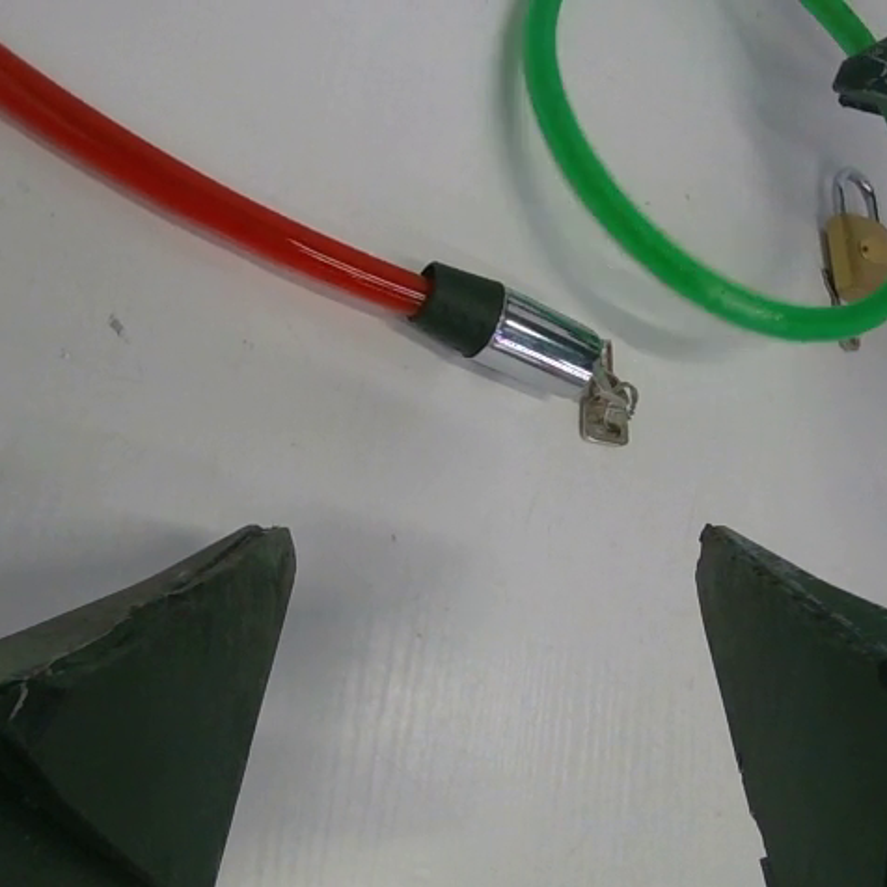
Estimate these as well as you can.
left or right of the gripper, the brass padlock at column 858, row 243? right
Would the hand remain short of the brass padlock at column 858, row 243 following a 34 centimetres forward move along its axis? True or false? False.
